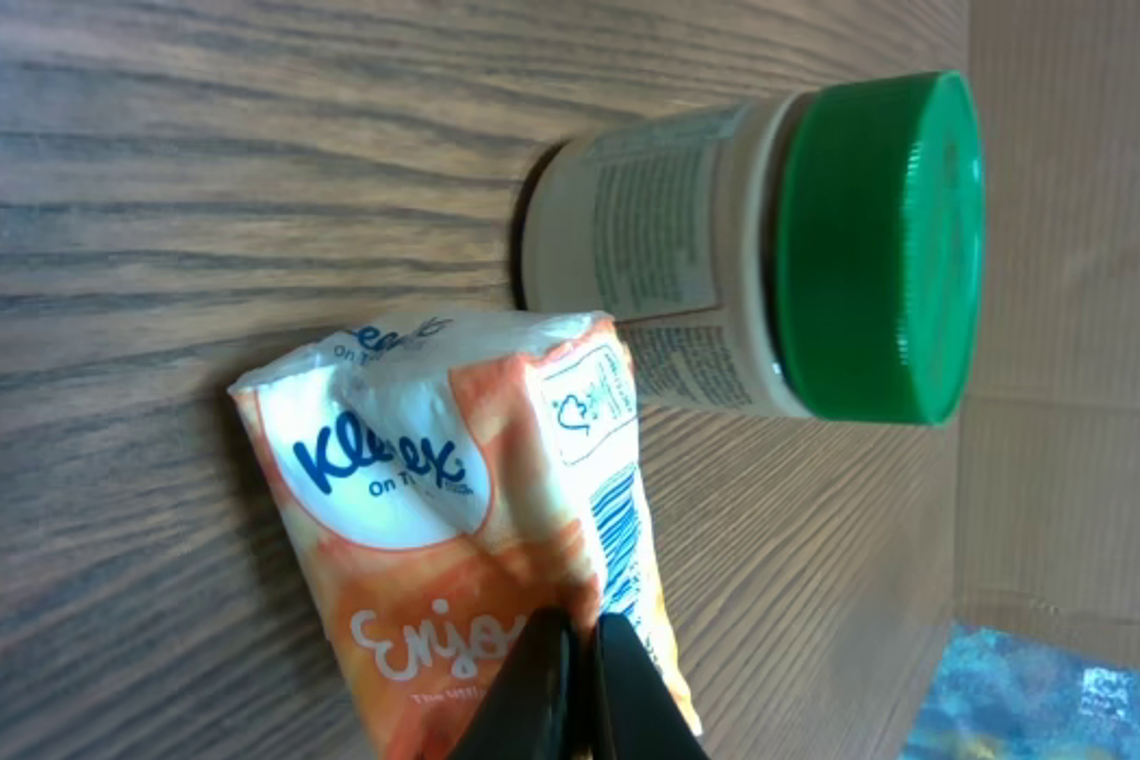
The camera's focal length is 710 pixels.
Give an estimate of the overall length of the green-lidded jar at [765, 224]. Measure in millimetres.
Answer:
I make the green-lidded jar at [765, 224] about 99 millimetres.
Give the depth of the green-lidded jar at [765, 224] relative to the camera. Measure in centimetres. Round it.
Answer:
Looks like 12 centimetres.
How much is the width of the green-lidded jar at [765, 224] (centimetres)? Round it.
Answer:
Looks like 6 centimetres.
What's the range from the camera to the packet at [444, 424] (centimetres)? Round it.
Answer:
Close to 9 centimetres.
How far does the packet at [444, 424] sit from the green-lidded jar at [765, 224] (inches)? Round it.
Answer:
About 3 inches.
